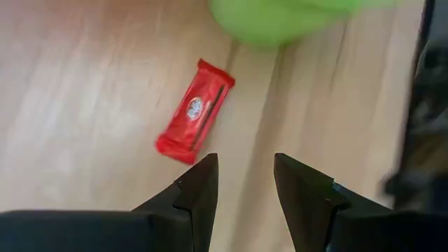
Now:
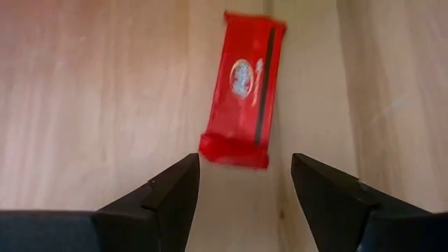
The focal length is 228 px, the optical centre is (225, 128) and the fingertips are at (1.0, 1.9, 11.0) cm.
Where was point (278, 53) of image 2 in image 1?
[222, 100]
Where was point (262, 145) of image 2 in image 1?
[194, 150]
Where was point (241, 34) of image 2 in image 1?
[204, 79]
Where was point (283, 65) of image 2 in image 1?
[222, 109]
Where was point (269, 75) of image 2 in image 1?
[211, 112]
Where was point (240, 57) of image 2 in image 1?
[198, 95]
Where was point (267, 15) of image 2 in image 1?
[226, 71]
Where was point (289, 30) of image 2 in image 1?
[235, 86]
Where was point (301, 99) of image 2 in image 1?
[226, 132]
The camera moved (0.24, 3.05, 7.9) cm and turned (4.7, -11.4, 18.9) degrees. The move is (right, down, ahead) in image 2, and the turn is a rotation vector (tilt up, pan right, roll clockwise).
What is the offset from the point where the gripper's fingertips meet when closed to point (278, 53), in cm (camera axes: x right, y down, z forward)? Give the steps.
In image 1: (222, 100)
Lens distortion: small
With the camera's turn undone = (222, 100) rotated by (-4.7, 11.4, -18.9) degrees = (261, 113)
Disparity in y = 113 − 53 = 60 px
Pixels from centre = 113 − 128 = -15 px
Depth = (focal length × move down − pixels from centre × move ahead) / disparity = (228 × 3.05 − (-15) × 7.9) / 60 = (695.4 − (-118.5)) / 60 = 813.9 / 60 = 13.6 cm
Right of the camera = (x − centre x) × depth / focal length = (278 − 225) × 13.6 / 228 = 3.2 cm
Down from the camera = (y − centre y) × depth / focal length = (53 − 128) × 13.6 / 228 = -4.5 cm
Offset = (right, down, depth) − fingertips = (3.2, -4.5, 13.6) − (1.0, 1.9, 11.0) = (2.2, -6.4, 2.6) cm
Would the fingertips close on that exact spot? no
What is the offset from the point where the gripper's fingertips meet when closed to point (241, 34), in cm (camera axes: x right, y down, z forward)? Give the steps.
In image 1: (204, 79)
Lens distortion: small
With the camera's turn undone = (204, 79) rotated by (-4.7, 11.4, -18.9) degrees = (237, 100)
Disparity in y = 100 − 34 = 66 px
Pixels from centre = 100 − 128 = -28 px
Depth = (focal length × move down − pixels from centre × move ahead) / disparity = (228 × 3.05 − (-28) × 7.9) / 66 = (695.4 − (-221.2)) / 66 = 916.6 / 66 = 13.9 cm
Right of the camera = (x − centre x) × depth / focal length = (241 − 225) × 13.9 / 228 = 1.0 cm
Down from the camera = (y − centre y) × depth / focal length = (34 − 128) × 13.9 / 228 = -5.7 cm
Offset = (right, down, depth) − fingertips = (1.0, -5.7, 13.9) − (1.0, 1.9, 11.0) = (0.0, -7.6, 2.9) cm
Would the fingertips close on that exact spot? no
